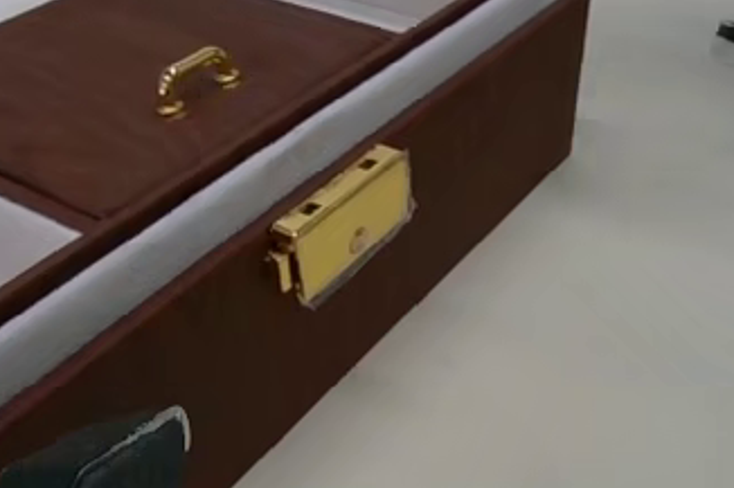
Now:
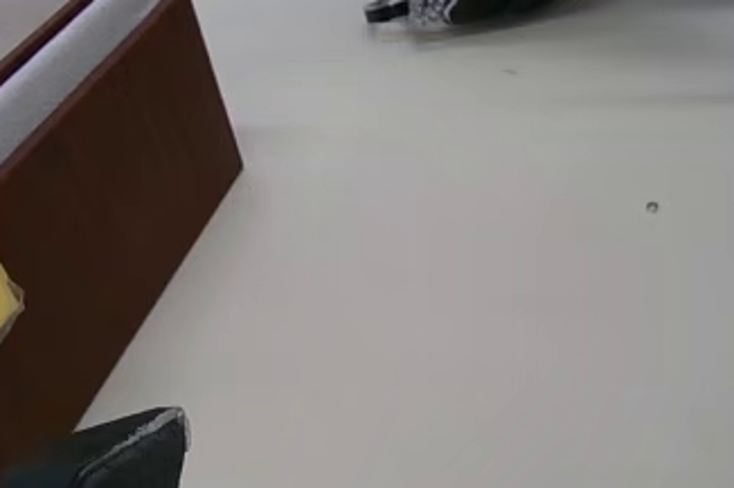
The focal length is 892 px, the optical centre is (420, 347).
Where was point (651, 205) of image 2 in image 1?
out of view
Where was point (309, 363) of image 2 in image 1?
[606, 343]
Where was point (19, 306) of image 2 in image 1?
[407, 217]
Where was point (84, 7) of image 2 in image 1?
out of view
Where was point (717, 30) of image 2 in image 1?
out of view
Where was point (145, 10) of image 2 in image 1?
out of view
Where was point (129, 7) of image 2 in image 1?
out of view
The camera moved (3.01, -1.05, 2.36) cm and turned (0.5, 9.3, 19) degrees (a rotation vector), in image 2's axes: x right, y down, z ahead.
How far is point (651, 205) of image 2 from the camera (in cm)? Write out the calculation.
Match in image 1: out of view, so can't triangulate
Depth by eye ≈ 20.3 cm
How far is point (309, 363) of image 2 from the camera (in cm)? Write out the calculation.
Match in image 1: (606, 343)
Lens distortion: small
Corrected for the turn = (606, 343) rotated by (-0.5, -9.3, -19) degrees = (451, 315)
Parallax in x = 451 - 309 = 142 px
Pixels from centre = 451 - 420 = 31 px
Depth = (focal length × move right - pixels from centre × move ahead) / parallax = (892 × 3.01 - 31 × 2.36) / 142 = (2684.92 - 73.16) / 142 = 2611.76 / 142 = 18.4 cm
